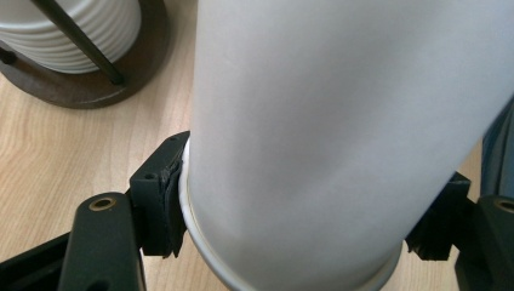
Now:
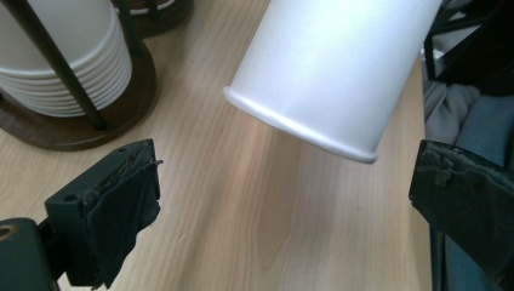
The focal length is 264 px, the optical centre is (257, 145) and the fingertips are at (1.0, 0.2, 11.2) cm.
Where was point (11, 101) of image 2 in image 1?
[25, 60]
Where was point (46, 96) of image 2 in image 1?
[54, 51]
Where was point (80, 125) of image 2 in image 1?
[97, 81]
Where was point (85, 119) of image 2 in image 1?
[100, 74]
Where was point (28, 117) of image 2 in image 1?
[45, 75]
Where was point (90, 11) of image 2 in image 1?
out of view
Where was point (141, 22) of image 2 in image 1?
out of view
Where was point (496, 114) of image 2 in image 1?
out of view
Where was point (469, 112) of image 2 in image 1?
out of view
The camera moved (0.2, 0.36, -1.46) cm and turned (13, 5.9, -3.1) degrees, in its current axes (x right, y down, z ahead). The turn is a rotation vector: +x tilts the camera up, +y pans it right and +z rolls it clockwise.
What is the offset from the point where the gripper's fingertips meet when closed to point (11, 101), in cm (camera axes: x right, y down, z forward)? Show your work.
Same point in image 1: (25, 60)
Lens distortion: small
Corrected for the turn = (25, 60) rotated by (-13, -5.9, 3.1) degrees = (-10, 104)
Disparity in x = -10 - 11 = -21 px
Pixels from centre = -10 - 257 = -267 px
Depth = (focal length * move right - pixels from centre * move ahead) / disparity = (264 * 0.2 - (-267) * (-1.46)) / (-21) = (52.8 - 389.82) / (-21) = -337.02 / (-21) = 16.0 cm
Right of the camera = (x - centre x) * depth / focal length = (11 - 257) * 16.0 / 264 = -14.9 cm
Down from the camera = (y - centre y) * depth / focal length = (101 - 145) * 16.0 / 264 = -2.7 cm
Offset = (right, down, depth) - fingertips = (-14.9, -2.7, 16.0) - (1.0, 0.2, 11.2) = (-15.9, -2.9, 4.8) cm
Would closing now pinch that exact spot? no
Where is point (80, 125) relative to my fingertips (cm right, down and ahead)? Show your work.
Same point in image 1: (97, 81)
Lens distortion: small
Corrected for the turn = (97, 81) rotated by (-13, -5.9, 3.1) degrees = (66, 130)
Disparity in x = 66 - 80 = -14 px
Pixels from centre = 66 - 257 = -191 px
Depth = (focal length * move right - pixels from centre * move ahead) / disparity = (264 * 0.2 - (-191) * (-1.46)) / (-14) = (52.8 - 278.86) / (-14) = -226.06 / (-14) = 16.1 cm
Right of the camera = (x - centre x) * depth / focal length = (80 - 257) * 16.1 / 264 = -10.8 cm
Down from the camera = (y - centre y) * depth / focal length = (125 - 145) * 16.1 / 264 = -1.2 cm
Offset = (right, down, depth) - fingertips = (-10.8, -1.2, 16.1) - (1.0, 0.2, 11.2) = (-11.8, -1.4, 4.9) cm
Would closing now pinch that exact spot? no
